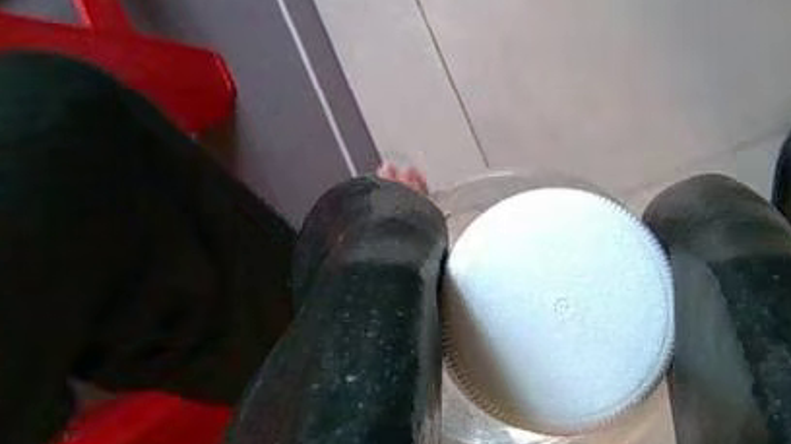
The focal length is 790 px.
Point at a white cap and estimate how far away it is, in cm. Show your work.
Location: (559, 287)
Opposite edges: (557, 189), (557, 433)
Span in the image = 433 - 189 = 244 px
Physical span ≈ 2.7 cm
Distance from the camera = focal length * physical span / span in the image = 790 * 2.7 / 244 = 8.7 cm
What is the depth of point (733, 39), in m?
0.63
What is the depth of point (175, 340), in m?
0.39
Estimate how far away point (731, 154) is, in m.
0.63
